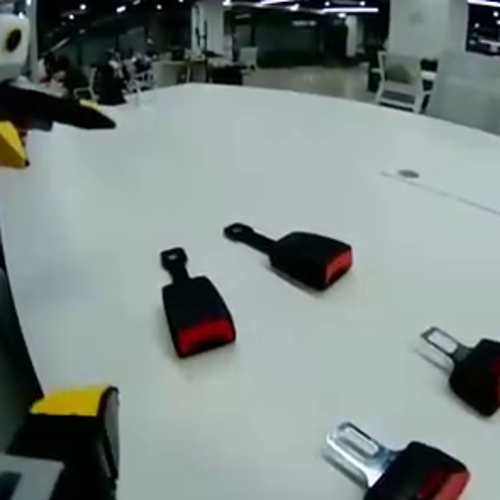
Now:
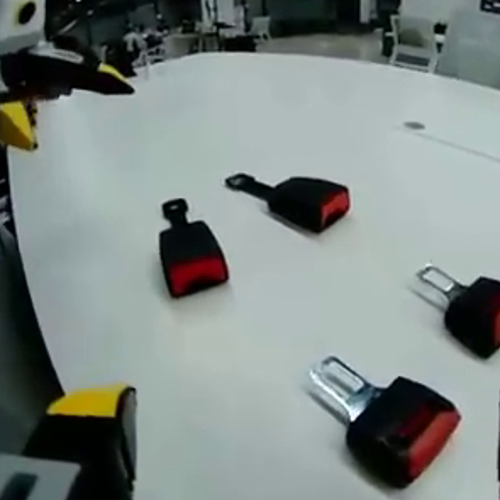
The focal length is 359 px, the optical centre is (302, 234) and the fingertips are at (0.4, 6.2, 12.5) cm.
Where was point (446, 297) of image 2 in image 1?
[451, 359]
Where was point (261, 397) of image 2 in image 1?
[279, 461]
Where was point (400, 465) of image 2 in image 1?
out of view
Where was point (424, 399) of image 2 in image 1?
[438, 461]
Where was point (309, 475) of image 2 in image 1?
out of view
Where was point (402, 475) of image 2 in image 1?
out of view
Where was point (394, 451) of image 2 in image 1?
out of view
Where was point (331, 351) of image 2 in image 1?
[345, 417]
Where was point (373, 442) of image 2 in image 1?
out of view
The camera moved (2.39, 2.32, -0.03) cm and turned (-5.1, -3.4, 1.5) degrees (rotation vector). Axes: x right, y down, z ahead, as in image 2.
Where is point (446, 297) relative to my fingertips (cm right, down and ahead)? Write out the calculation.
Match in image 1: (451, 359)
Lens distortion: too large to triangulate
Depth by eye ≈ 24.5 cm
Right of the camera ≈ 10.6 cm
Down from the camera ≈ 4.6 cm
From the fingertips = (right, down, depth) - fingertips = (10.6, 4.6, 24.5) - (0.4, 6.2, 12.5) = (10.2, -1.6, 12.0) cm
Is that point where the fingertips would close? no
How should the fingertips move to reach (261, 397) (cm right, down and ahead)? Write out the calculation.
Match in image 1: (279, 461)
Lens distortion: noticeable, but triangulation still works here
Corrected for the turn = (279, 461) rotated by (5.1, 3.4, -1.5) degrees = (306, 418)
Parallax in x = 306 - 261 = 45 px
Pixels from centre = 306 - 302 = 4 px
Depth = (focal length * move right - pixels from centre * move ahead) / parallax = (359 * 2.39 - 4 * (-0.03)) / 45 = (858.01 - (-0.12)) / 45 = 858.13 / 45 = 19.1 cm
Right of the camera ≈ -2.4 cm
Down from the camera ≈ 9.4 cm
From the fingertips = (right, down, depth) - fingertips = (-2.4, 9.4, 19.1) - (0.4, 6.2, 12.5) = (-2.8, 3.2, 6.6) cm
Is that point where the fingertips would close? no
